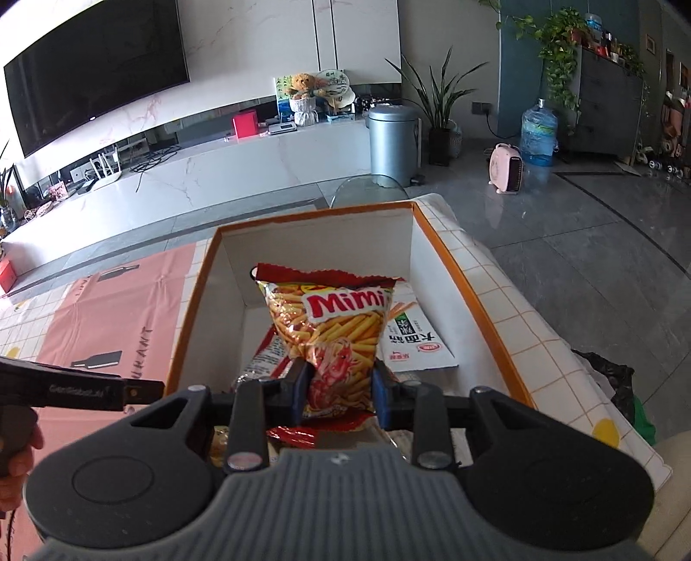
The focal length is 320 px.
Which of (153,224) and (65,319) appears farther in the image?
(153,224)

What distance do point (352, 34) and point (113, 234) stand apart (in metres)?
1.799

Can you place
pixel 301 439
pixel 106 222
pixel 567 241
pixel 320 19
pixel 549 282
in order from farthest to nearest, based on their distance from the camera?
pixel 106 222, pixel 320 19, pixel 567 241, pixel 549 282, pixel 301 439

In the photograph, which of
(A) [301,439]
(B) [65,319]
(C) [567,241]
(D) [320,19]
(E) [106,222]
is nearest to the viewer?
(A) [301,439]

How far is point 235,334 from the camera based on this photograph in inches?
13.21

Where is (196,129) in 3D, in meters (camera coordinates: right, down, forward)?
(-0.857, -0.959, 1.601)

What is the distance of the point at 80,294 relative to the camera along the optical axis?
1.478 feet

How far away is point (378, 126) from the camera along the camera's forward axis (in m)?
1.415

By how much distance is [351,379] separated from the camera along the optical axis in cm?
12.0

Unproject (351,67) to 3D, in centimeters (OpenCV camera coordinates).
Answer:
(5.4, -128.6, 154.0)

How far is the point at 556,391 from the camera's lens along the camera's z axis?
0.861 feet

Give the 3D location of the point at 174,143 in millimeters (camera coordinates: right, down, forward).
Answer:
(-1002, -886, 1610)

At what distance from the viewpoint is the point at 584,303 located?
0.863 m

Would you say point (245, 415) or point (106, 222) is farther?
point (106, 222)

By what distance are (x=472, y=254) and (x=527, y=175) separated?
1.705 m

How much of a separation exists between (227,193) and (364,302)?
169.7 centimetres

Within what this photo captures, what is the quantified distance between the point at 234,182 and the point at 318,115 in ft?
1.968

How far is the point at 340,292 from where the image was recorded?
5.55 inches

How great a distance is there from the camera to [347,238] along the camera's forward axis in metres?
0.347

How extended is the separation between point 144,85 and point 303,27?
35.94 inches

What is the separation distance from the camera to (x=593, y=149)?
1.851 meters

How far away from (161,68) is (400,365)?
1817mm

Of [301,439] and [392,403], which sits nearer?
[392,403]
